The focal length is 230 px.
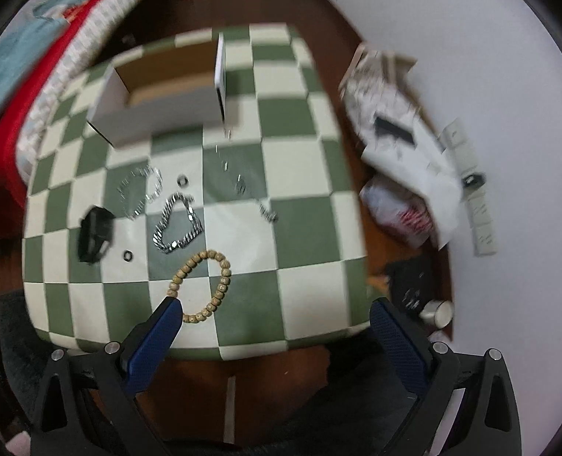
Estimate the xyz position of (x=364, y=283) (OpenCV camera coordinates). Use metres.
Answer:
(0.100, 0.067, 0.255)

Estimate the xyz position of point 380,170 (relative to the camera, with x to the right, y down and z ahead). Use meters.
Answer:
(0.280, -0.163, 0.586)

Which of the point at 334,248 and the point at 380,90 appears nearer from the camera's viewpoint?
the point at 334,248

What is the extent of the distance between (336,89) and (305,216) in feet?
2.933

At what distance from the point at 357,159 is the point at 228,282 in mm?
726

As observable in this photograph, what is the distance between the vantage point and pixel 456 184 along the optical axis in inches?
20.43

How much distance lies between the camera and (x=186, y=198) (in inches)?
9.96

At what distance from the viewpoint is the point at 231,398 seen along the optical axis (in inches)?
23.20

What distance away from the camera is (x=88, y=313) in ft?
0.685

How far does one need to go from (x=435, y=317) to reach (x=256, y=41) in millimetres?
912

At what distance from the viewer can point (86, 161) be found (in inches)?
9.75

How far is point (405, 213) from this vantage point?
598mm

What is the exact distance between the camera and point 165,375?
1.901ft

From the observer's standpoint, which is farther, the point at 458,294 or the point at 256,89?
the point at 458,294

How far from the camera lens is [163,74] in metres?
0.270

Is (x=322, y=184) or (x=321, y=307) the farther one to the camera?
(x=322, y=184)

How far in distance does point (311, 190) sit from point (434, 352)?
9.05 inches

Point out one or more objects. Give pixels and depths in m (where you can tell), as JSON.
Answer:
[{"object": "thinner silver chain", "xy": [141, 194]}, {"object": "wooden bead bracelet", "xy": [203, 283]}, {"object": "silver chain bracelet", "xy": [177, 224]}, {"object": "phone", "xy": [394, 131], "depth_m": 0.592}]
